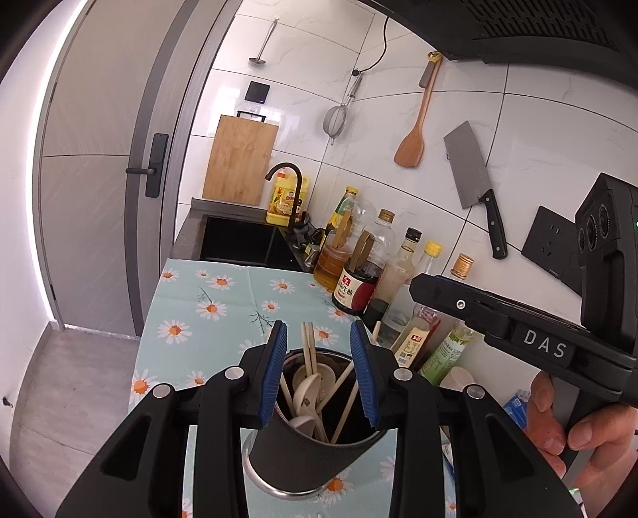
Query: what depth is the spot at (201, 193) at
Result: 0.941 m
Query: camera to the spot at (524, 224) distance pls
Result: 0.300 m
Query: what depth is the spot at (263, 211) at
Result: 1.065 m
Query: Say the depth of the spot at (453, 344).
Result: 0.358 m
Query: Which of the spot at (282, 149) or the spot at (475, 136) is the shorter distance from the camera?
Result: the spot at (475, 136)
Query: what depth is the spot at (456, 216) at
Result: 0.438 m
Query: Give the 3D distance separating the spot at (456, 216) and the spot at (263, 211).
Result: 0.833 m
